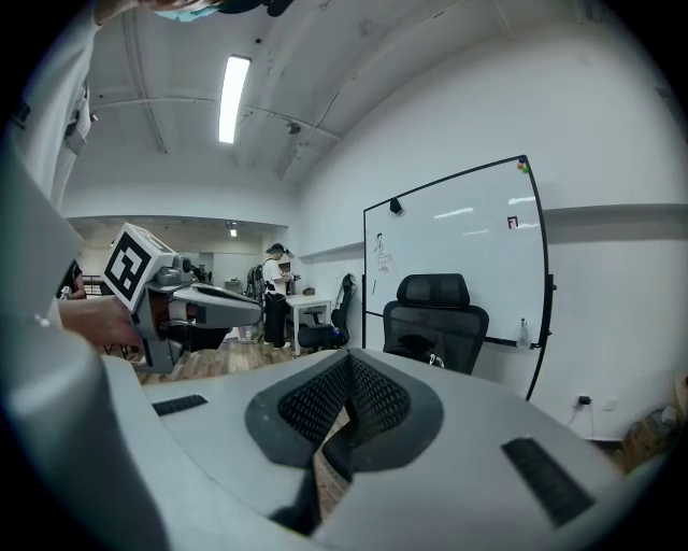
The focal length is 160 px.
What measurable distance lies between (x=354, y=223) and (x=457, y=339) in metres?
1.410

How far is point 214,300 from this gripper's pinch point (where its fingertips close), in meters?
0.142

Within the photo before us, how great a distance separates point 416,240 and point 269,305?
7.349ft

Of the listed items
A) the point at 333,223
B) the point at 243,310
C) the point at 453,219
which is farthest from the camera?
the point at 333,223

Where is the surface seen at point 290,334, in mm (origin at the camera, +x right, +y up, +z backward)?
(-1027, -1136, -2739)

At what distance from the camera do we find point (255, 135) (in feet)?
5.974

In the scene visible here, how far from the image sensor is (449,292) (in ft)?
2.285

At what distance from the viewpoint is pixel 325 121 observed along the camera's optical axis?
1.621 metres

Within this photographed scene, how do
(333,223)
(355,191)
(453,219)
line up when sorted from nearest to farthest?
(453,219) → (355,191) → (333,223)

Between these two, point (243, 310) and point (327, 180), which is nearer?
point (243, 310)

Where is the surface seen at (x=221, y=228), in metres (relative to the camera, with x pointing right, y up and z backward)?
(-4.301, 1.461, -4.656)

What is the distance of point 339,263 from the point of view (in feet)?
7.215

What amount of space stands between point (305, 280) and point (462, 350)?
9.481ft

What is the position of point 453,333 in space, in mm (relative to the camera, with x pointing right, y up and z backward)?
(505, -296, -671)

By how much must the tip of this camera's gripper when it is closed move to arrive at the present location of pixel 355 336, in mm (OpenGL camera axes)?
(97, -707, -1714)

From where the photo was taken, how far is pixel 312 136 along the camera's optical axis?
1905 mm

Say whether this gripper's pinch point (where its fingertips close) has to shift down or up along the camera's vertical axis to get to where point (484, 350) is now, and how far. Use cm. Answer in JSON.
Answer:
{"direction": "down", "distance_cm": 39.1}

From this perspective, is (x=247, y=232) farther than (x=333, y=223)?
Yes

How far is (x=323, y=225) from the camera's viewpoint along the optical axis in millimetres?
2290

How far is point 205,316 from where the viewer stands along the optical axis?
135mm

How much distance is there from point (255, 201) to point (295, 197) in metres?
0.864

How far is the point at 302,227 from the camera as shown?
2977 mm

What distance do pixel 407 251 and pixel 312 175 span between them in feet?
8.343

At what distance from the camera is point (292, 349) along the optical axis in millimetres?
2273

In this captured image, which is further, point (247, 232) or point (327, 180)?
point (247, 232)

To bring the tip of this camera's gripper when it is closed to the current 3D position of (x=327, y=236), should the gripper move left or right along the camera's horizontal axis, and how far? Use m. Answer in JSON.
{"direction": "left", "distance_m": 0.270}

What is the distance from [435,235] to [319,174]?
2.314 meters
